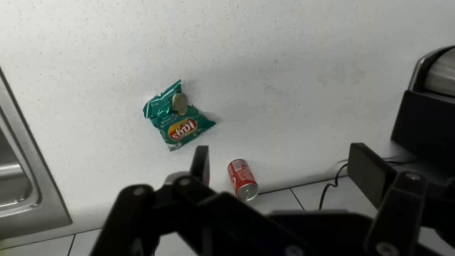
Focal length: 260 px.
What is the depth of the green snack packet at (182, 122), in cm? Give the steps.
True size ≈ 12.4 cm
Edge pixels: (161, 94), (194, 138)
Apparent size = √((194 − 161)² + (138 − 94)²) = 55 px
Depth = focal length × true size / apparent size = 260 × 12.4 / 55 = 58.6 cm
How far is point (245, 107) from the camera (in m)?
0.628
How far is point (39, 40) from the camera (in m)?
0.464
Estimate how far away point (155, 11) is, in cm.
48.8
